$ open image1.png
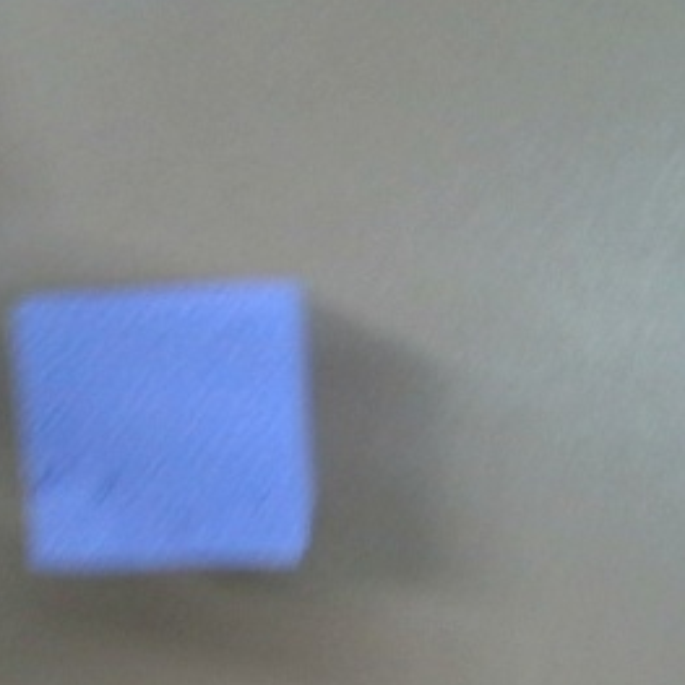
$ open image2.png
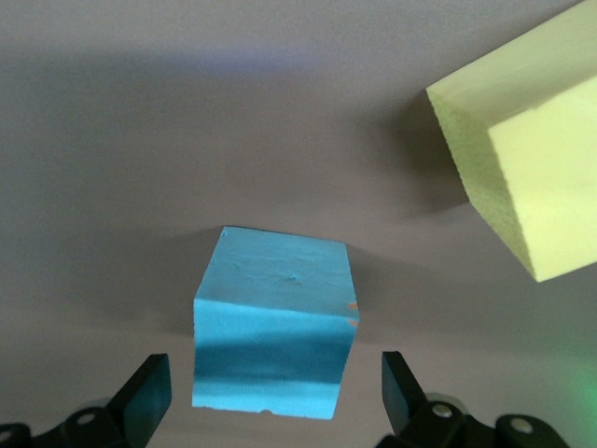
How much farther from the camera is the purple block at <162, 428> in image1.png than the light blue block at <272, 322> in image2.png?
89 millimetres

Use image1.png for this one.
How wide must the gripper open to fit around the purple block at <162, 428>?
63 millimetres

